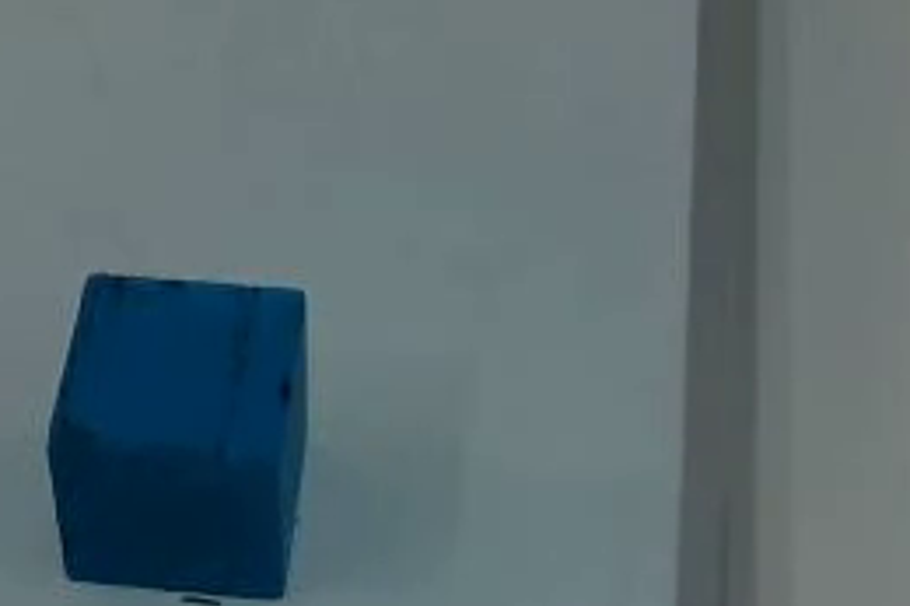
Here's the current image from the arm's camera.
Give me the range from the camera to the blue cube. Round it. Use a full sentence. From where the picture was taken, the blue cube is about 0.44 metres away.
How wide is the blue cube, so I know how far to open the claw? Round it. Use a full sentence. The physical width of the blue cube comes out to 0.05 metres.
